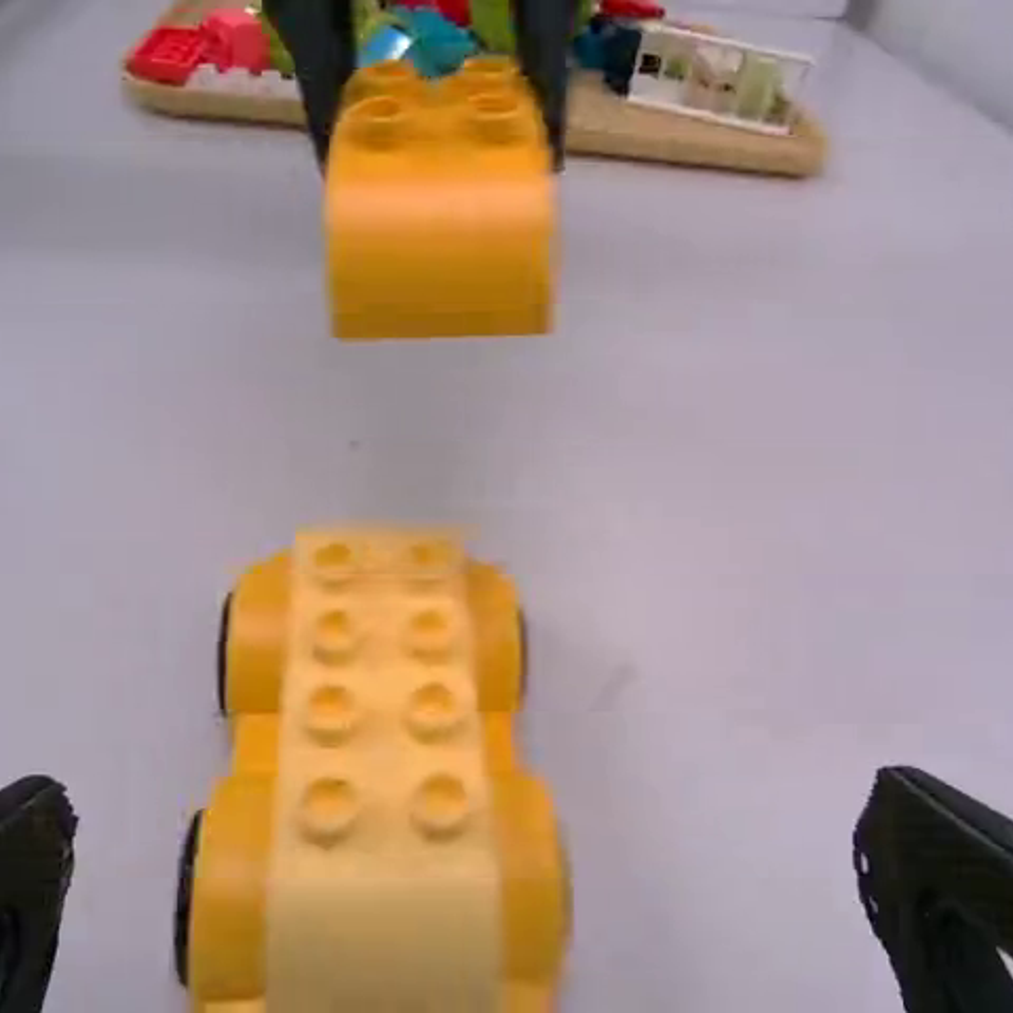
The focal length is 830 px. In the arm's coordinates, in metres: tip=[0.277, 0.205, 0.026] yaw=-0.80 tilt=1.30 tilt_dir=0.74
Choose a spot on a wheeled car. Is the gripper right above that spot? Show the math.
Wheeled car: pixel (387, 718)
Spot straight below the gripper: (448, 913)
Offset right in the picture ≈ -0.011 m
Offset up in the picture ≈ 0.029 m
Picture right, in the arm's axes = (cos(yaw), sin(yaw)) = (cos(-0.80), sin(-0.80)) = (0.697, -0.717)
Picture up, in the arm's axes = (-sin(yaw), cos(yaw)) = (0.717, 0.697)
Move = offset right × picture right + offset up × picture up = -0.011 × (0.697, -0.717) + 0.029 × (0.717, 0.697) = (0.013, 0.028) m
Target = tip + move = (0.277, 0.205) + (0.013, 0.028) = (0.290, 0.233) m
Length of the move = √(0.013² + 0.028²) = 0.031 m
Lined up (within 0.02 m)? 0.031 ≥ 0.02, so no
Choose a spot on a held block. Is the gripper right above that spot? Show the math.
Held block: pixel (440, 222)
Spot straight below the gripper: (448, 913)
Offset right in the picture ≈ -0.010 m
Offset up in the picture ≈ 0.067 m
Picture right, in the arm's axes = (cos(yaw), sin(yaw)) = (cos(-0.80), sin(-0.80)) = (0.697, -0.717)
Picture up, in the arm's axes = (-sin(yaw), cos(yaw)) = (0.717, 0.697)
Move = offset right × picture right + offset up × picture up = -0.010 × (0.697, -0.717) + 0.067 × (0.717, 0.697) = (0.041, 0.054) m
Target = tip + move = (0.277, 0.205) + (0.041, 0.054) = (0.318, 0.259) m
Length of the move = √(0.041² + 0.054²) = 0.068 m
Lined up (within 0.02 m)? 0.068 ≥ 0.02, so no
